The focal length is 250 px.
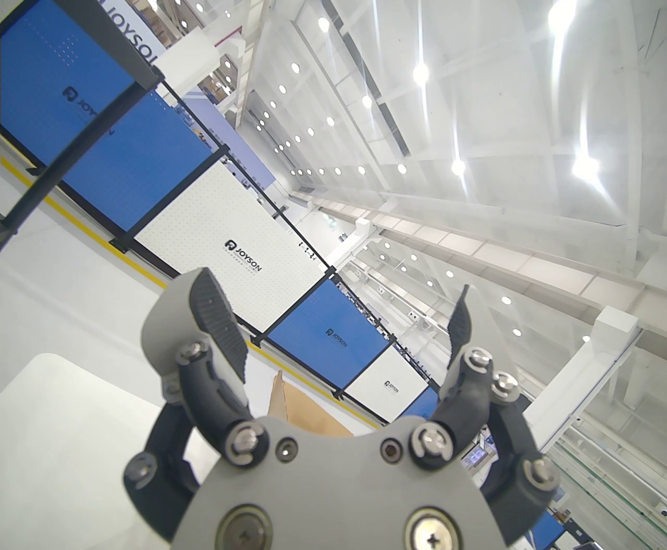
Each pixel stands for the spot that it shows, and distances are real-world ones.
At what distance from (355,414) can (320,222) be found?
10.508 m

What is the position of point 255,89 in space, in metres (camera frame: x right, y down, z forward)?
(-4.274, -9.300, 12.074)

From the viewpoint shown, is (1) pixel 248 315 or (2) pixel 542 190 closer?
(1) pixel 248 315

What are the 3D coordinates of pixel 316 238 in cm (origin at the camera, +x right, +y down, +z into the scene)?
(-118.8, -188.6, 1285.4)

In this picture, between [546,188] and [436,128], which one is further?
[436,128]

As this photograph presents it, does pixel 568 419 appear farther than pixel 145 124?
Yes

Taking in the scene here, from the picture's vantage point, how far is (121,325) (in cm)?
140.7

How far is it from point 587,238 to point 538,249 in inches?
58.30

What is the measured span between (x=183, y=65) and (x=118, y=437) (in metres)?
9.842

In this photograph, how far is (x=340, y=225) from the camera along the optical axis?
43.068ft

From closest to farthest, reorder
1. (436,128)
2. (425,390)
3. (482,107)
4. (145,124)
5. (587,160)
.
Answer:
1. (145,124)
2. (425,390)
3. (587,160)
4. (482,107)
5. (436,128)

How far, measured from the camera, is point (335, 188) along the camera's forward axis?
14.407m

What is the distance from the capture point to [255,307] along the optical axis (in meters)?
2.617

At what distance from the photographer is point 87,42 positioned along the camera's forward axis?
1453 mm

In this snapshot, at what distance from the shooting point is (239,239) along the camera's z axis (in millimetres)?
2312

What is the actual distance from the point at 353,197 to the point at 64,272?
13269mm

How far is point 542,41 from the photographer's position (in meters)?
4.283

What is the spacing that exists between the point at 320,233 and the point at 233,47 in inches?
310.23

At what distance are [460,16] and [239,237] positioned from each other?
6.958 metres

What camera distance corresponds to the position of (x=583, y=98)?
4.501 m

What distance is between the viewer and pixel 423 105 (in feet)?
24.485

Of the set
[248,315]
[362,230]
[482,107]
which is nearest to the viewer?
[248,315]

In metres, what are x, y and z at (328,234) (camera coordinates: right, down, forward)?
(-0.606, -2.124, 13.006)
